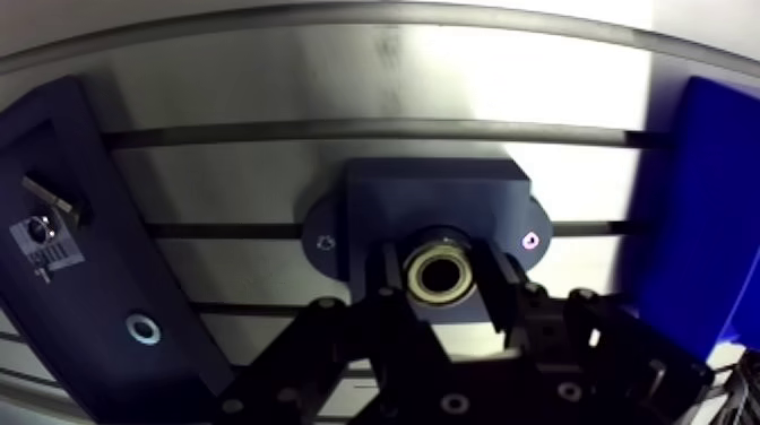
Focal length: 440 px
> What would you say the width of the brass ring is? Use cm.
3 cm
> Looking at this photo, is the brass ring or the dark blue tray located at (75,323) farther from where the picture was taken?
The dark blue tray
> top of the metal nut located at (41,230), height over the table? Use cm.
2 cm
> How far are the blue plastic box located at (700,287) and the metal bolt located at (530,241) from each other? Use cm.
9 cm
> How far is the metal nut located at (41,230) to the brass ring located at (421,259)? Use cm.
20 cm
